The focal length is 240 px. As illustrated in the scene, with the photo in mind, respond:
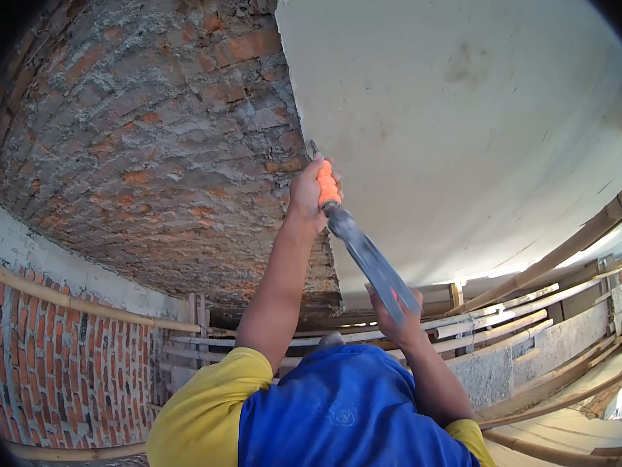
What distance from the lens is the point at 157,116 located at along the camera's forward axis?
0.35m

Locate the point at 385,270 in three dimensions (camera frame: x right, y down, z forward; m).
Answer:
(0.063, 0.030, 0.194)

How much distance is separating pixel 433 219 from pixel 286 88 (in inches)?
22.93

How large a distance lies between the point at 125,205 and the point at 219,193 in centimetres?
35.2

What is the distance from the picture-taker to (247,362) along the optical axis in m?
0.27

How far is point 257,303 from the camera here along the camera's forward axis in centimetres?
34.4

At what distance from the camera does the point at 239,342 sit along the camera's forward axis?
13.28 inches

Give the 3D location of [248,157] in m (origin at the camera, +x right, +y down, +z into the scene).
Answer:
(-0.136, -0.165, 0.488)

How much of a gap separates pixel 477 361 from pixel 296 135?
5.224ft

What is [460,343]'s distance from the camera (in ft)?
4.03

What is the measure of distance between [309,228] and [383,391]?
0.28m

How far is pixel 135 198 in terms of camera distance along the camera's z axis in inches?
22.72

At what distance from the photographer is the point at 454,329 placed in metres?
1.22

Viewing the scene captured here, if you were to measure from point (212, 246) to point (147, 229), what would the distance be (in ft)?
0.94

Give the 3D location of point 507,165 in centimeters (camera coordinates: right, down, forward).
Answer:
(49.2, -18.4, 43.5)

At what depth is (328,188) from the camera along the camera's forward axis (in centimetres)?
33.6

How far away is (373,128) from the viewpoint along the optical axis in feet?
1.30
